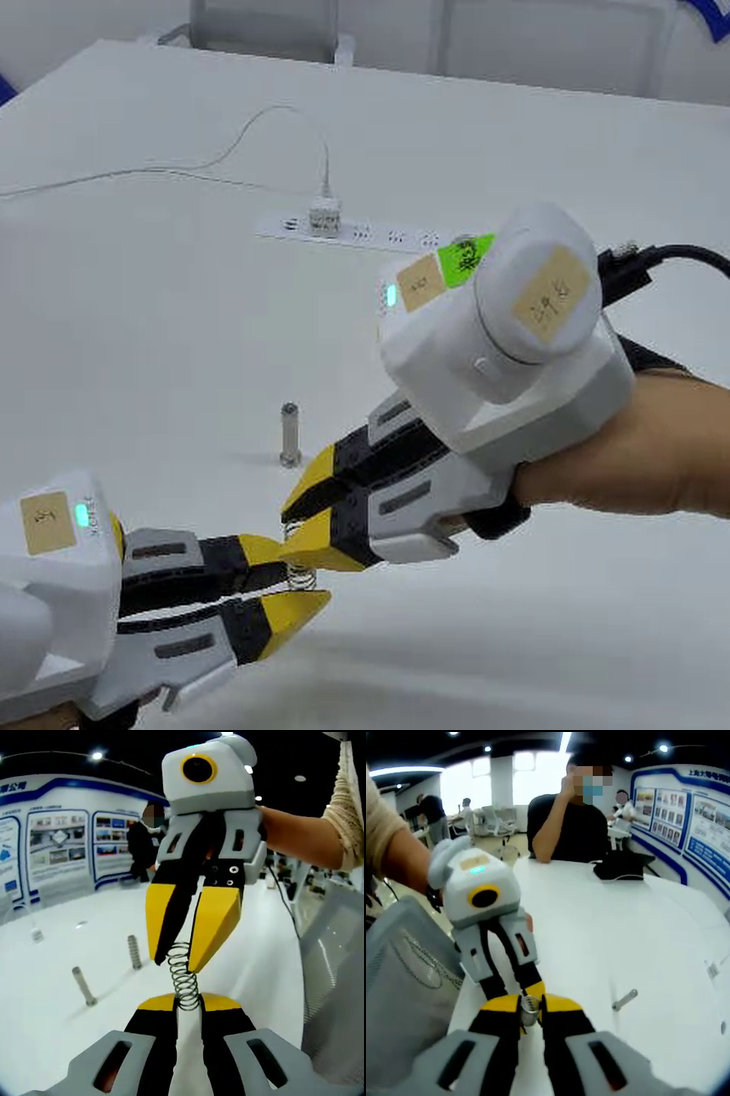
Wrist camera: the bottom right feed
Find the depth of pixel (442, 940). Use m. Maybe 0.206 m.
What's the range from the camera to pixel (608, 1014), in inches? It's roughly 7.7 in from the lens.
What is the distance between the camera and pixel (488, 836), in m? About 3.943 m.
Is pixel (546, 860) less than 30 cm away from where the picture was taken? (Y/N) N
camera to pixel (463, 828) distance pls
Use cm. It's 293.1 cm away.
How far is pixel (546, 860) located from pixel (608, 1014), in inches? Best guess: 20.9 in.
